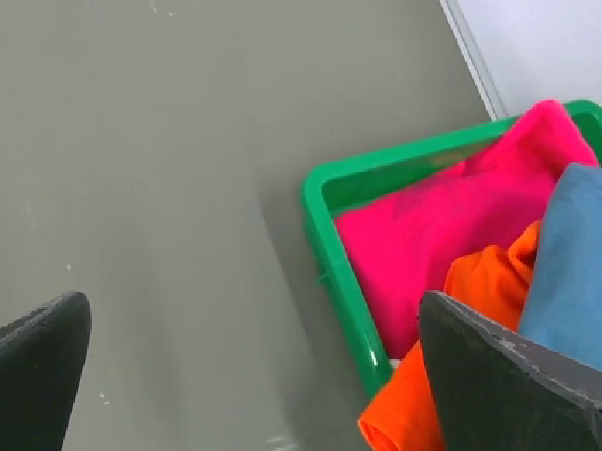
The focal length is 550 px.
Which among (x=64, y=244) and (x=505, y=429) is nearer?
(x=505, y=429)

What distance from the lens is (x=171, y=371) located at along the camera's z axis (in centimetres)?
34.1

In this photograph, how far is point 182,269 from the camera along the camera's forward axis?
364 mm

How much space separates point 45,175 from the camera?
1.179 ft

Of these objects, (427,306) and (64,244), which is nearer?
(427,306)

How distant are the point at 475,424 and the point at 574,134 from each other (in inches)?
12.73

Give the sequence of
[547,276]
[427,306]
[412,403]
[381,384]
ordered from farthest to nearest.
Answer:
[381,384]
[412,403]
[547,276]
[427,306]

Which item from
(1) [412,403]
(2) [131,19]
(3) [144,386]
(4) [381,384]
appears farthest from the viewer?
(2) [131,19]

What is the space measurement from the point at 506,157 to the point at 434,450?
0.220 metres

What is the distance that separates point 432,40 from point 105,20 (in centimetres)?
27.3

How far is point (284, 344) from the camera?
366 millimetres

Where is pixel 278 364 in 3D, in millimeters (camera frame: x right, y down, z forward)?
(-15, 91, 361)

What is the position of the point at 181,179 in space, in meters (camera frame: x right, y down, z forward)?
(-0.084, -0.032, 0.383)

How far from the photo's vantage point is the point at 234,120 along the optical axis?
1.342 ft

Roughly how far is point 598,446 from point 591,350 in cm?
17.5

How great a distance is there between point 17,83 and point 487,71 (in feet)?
1.381

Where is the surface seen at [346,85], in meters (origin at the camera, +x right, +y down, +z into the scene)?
(0.035, -0.112, 0.445)

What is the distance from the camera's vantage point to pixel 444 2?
525 mm

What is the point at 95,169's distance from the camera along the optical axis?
1.212 ft

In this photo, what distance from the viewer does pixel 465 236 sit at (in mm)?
343

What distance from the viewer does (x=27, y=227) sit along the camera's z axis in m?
0.345

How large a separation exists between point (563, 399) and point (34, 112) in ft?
1.244

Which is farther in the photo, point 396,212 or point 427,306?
point 396,212
